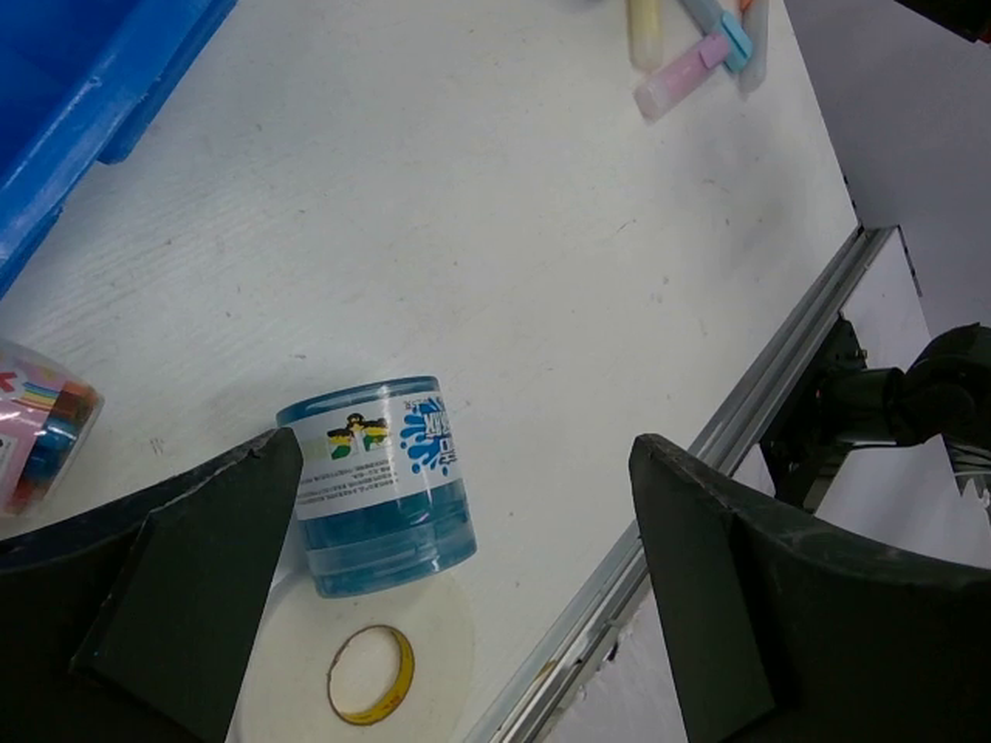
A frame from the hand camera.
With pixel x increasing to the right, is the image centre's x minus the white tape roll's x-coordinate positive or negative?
Positive.

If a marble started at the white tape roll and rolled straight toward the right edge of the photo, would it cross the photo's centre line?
Yes.

